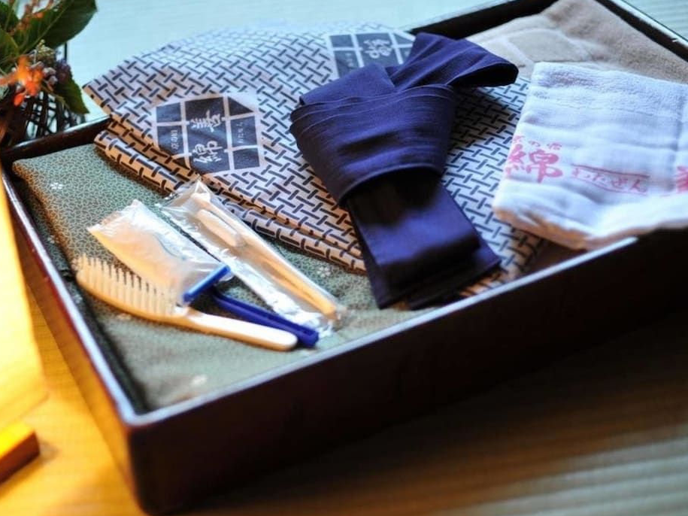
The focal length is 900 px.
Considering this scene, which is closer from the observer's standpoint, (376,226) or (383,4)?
(376,226)

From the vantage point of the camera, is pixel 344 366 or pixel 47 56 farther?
pixel 47 56

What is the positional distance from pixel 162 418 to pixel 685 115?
68 cm

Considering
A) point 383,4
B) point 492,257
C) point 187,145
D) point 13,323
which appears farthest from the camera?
point 383,4

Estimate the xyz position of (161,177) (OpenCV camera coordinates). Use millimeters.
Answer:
(-208, -91, 1027)

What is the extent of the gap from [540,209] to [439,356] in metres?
0.18

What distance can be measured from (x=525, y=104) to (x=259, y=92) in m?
0.32

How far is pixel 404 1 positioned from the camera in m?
1.62

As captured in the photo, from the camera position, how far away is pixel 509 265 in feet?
2.92

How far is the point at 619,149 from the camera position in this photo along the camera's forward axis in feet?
3.19

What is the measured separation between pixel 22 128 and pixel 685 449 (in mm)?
806

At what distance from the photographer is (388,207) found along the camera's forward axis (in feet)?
3.05

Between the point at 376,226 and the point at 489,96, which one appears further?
the point at 489,96

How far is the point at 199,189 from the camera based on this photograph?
3.29 ft

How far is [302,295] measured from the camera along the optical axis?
91cm

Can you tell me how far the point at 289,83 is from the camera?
44.5 inches

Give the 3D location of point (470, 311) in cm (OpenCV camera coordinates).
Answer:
(12, 5, 82)

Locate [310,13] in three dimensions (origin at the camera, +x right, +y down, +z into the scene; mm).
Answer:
(-58, -422, 1560)

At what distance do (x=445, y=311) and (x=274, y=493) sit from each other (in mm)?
236

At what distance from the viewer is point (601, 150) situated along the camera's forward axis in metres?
0.97

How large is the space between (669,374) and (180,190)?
0.57 m

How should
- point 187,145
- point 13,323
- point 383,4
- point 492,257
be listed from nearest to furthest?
1. point 13,323
2. point 492,257
3. point 187,145
4. point 383,4

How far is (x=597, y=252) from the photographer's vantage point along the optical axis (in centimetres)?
87
